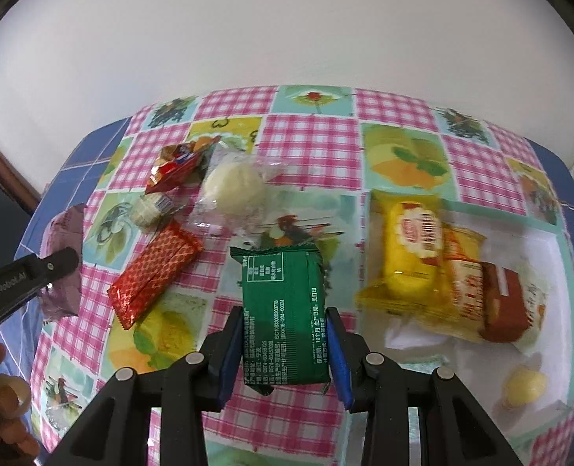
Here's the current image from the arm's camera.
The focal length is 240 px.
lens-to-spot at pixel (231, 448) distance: 13 cm
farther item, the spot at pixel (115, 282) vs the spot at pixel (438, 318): The spot at pixel (115, 282)
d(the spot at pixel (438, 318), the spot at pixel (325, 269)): 10 cm
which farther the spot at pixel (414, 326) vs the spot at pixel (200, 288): The spot at pixel (200, 288)
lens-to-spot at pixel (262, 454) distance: 13 cm
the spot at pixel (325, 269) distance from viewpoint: 21 cm
